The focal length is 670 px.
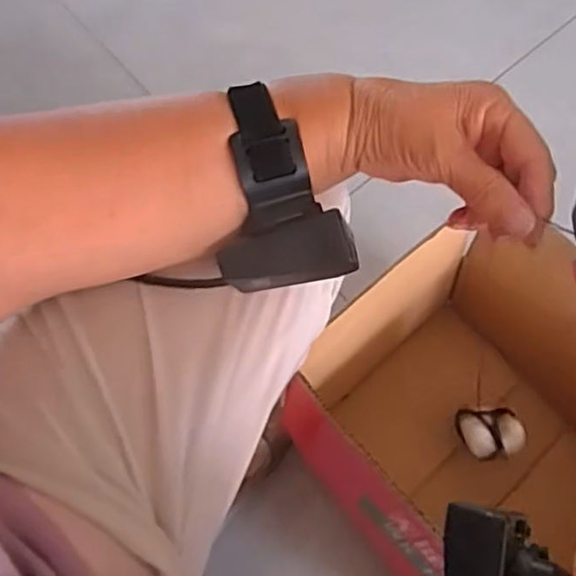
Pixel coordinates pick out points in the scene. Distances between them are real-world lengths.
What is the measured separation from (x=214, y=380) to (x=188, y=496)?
0.065 metres

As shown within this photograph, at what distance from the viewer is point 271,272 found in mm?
366

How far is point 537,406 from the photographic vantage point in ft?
2.516

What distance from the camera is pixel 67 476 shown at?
15.39 inches

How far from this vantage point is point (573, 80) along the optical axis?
0.957 m

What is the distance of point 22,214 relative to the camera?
0.338 meters

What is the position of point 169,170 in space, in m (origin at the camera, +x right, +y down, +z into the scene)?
(-0.059, -0.062, 0.353)

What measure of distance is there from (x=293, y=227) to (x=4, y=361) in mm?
170

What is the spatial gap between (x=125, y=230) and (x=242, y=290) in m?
0.069

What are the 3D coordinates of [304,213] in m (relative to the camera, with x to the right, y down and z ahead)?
(0.010, -0.042, 0.362)

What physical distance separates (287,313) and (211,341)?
5.3cm

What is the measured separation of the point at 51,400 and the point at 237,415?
0.325 ft

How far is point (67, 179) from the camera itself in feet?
1.130

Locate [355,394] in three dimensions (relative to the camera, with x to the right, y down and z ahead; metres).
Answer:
(0.081, 0.112, 0.789)

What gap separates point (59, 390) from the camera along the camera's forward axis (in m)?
0.401

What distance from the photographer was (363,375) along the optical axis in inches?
30.84

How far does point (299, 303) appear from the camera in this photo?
43.1 centimetres

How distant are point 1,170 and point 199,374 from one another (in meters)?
0.149
